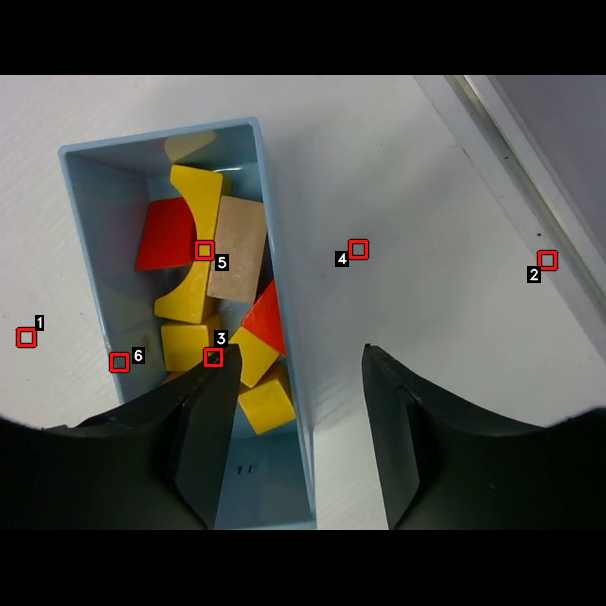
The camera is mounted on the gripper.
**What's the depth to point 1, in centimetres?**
about 22.4 cm

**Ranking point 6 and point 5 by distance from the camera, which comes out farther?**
point 5

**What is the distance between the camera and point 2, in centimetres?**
about 21.3 cm

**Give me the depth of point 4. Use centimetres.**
about 21.2 cm

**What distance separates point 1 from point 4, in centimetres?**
about 20.6 cm

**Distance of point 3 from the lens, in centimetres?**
about 12.6 cm

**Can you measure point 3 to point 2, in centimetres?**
about 19.8 cm

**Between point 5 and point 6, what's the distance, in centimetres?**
about 6.5 cm

